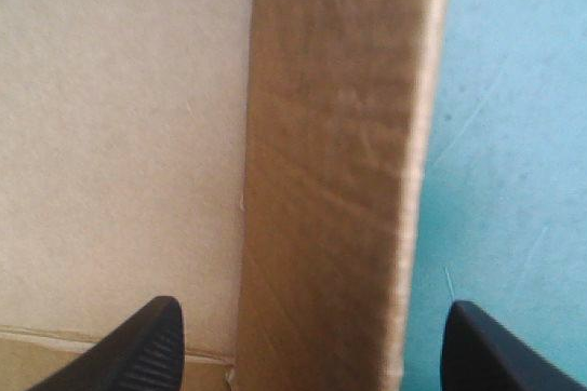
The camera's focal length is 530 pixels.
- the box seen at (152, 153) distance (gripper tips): 93 millimetres
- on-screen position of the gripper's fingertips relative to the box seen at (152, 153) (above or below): below
